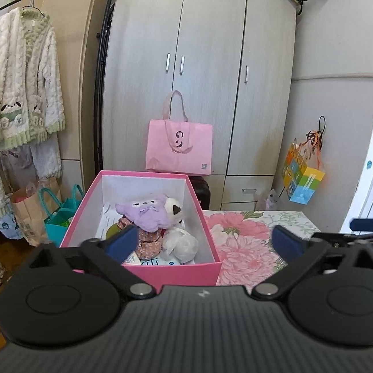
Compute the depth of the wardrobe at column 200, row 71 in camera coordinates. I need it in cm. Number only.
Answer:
96.9
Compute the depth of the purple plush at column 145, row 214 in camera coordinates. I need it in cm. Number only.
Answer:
35.5
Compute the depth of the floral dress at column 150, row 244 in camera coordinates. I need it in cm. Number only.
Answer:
35.5
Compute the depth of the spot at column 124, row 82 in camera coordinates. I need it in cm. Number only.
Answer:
93.7
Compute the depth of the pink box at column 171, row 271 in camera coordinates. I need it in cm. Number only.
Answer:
23.1
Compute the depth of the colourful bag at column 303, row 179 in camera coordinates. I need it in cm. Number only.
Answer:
84.6
